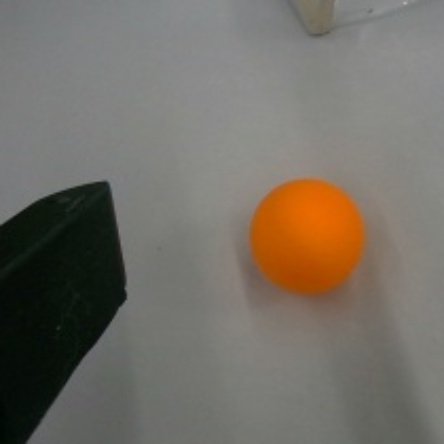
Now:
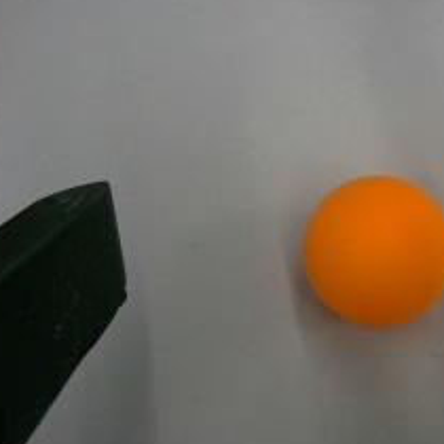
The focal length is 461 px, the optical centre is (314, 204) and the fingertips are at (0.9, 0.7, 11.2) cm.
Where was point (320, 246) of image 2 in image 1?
[263, 232]
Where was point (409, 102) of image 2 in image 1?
[331, 129]
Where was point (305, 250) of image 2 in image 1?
[252, 243]
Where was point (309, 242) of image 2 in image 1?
[255, 234]
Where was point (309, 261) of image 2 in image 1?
[257, 251]
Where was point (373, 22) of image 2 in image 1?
[301, 71]
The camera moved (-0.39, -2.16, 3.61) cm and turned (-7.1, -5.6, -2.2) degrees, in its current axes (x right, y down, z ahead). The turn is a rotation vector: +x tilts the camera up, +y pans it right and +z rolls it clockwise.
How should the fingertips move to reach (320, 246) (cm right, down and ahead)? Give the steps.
In image 1: (263, 232)
Lens distortion: small
With the camera's turn undone = (263, 232) rotated by (7.1, 5.6, 2.2) degrees = (308, 174)
Shift in y = 174 - 246 = -72 px
Pixels from centre = 174 - 204 = -30 px
Depth = (focal length · move down - pixels from centre · move ahead) / shift = (461 · (-2.16) - (-30) · 3.61) / (-72) = (-995.76 - (-108.3)) / (-72) = -887.46 / (-72) = 12.3 cm
Right of the camera = (x - centre x) · depth / focal length = (320 - 314) · 12.3 / 461 = 0.2 cm
Down from the camera = (y - centre y) · depth / focal length = (246 - 204) · 12.3 / 461 = 1.1 cm
Offset = (right, down, depth) - fingertips = (0.2, 1.1, 12.3) - (0.9, 0.7, 11.2) = (-0.7, 0.4, 1.1) cm
Would closing now pinch that exact spot? maybe
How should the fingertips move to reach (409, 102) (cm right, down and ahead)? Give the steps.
In image 1: (331, 129)
Lens distortion: small
With the camera's turn undone = (331, 129) rotated by (7.1, 5.6, 2.2) degrees = (382, 69)
Shift in y = 69 - 102 = -33 px
Pixels from centre = 69 - 204 = -135 px
Depth = (focal length · move down - pixels from centre · move ahead) / shift = (461 · (-2.16) - (-135) · 3.61) / (-33) = (-995.76 - (-487.35)) / (-33) = -508.41 / (-33) = 15.4 cm
Right of the camera = (x - centre x) · depth / focal length = (409 - 314) · 15.4 / 461 = 3.2 cm
Down from the camera = (y - centre y) · depth / focal length = (102 - 204) · 15.4 / 461 = -3.4 cm
Offset = (right, down, depth) - fingertips = (3.2, -3.4, 15.4) - (0.9, 0.7, 11.2) = (2.3, -4.1, 4.2) cm
Would closing now pinch that exact spot? no
